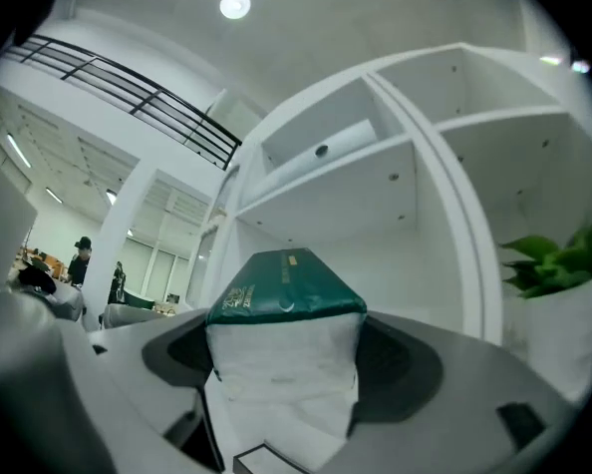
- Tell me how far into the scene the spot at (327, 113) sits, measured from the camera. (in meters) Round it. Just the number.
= 0.37
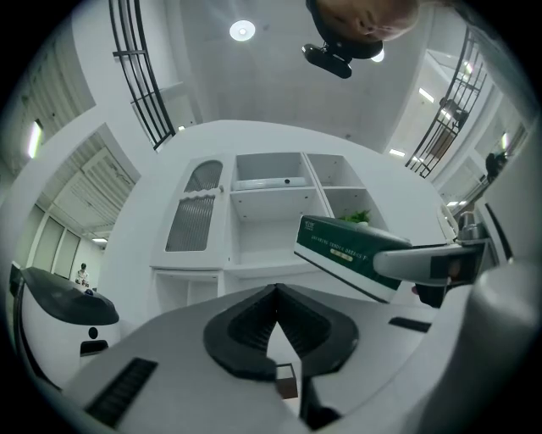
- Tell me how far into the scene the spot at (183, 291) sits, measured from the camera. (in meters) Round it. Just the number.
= 0.47
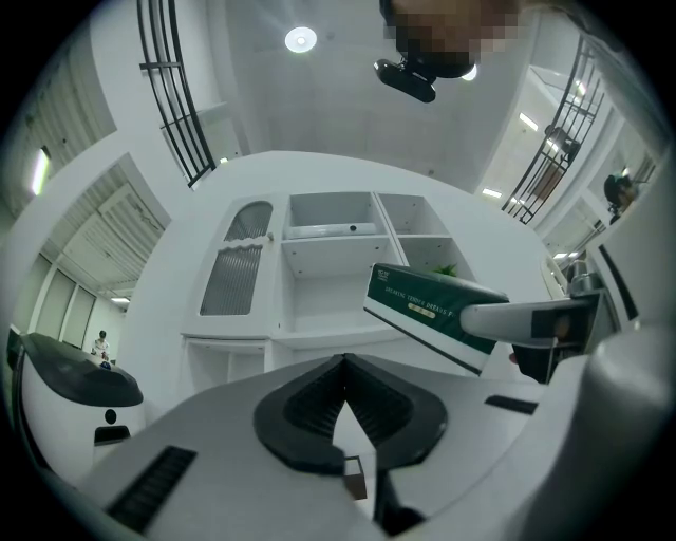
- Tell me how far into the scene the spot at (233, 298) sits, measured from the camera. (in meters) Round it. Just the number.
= 0.40
